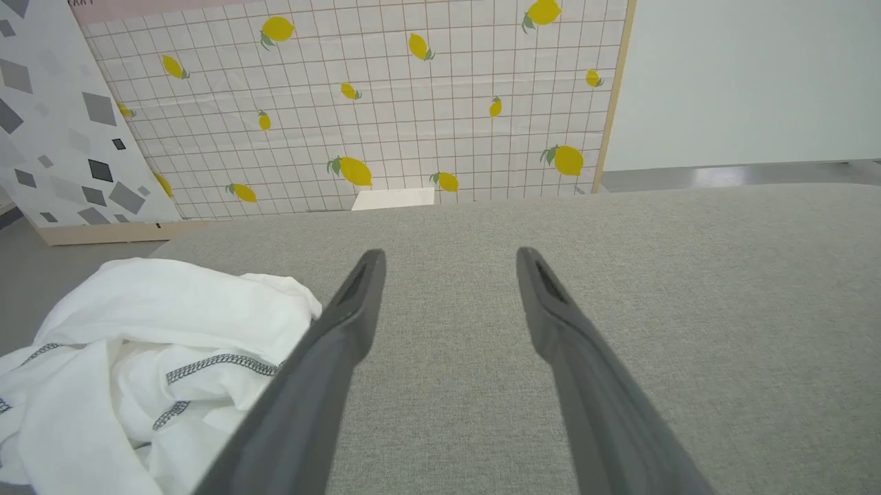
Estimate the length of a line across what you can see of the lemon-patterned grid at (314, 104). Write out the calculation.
Real size: about 124.5 cm
Opposite edges: (128, 117), (612, 84)
Apparent size = sqrt((612 - 128)^2 + (117 - 84)^2) = 485 px
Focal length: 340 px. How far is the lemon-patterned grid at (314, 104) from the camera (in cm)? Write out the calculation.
Depth = focal length * real size / apparent size = 340 * 124.5 / 485 = 87.3 cm
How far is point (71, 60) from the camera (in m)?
0.778
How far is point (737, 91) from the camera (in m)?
0.979
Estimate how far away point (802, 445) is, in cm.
18.8
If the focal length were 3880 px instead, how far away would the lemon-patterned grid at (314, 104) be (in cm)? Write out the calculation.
Depth = focal length * real size / apparent size = 3880 * 124.5 / 485 = 996.0 cm
